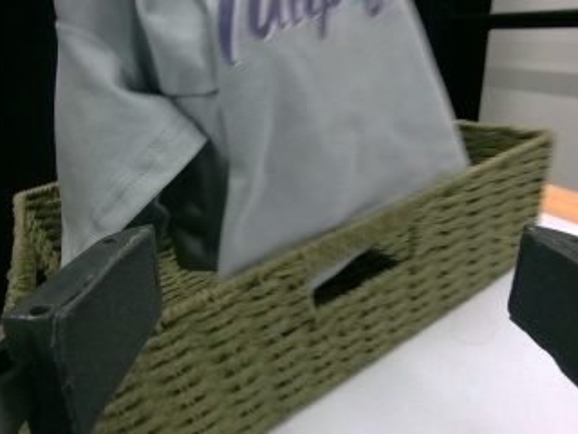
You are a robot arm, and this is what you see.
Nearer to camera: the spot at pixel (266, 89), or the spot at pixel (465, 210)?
the spot at pixel (266, 89)
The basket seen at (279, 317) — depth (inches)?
~8.5 inches
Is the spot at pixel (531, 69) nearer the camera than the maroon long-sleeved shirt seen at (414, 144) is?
maroon long-sleeved shirt not found
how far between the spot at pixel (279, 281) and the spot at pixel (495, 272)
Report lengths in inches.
~8.1 inches
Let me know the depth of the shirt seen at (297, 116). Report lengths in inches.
~7.6 inches
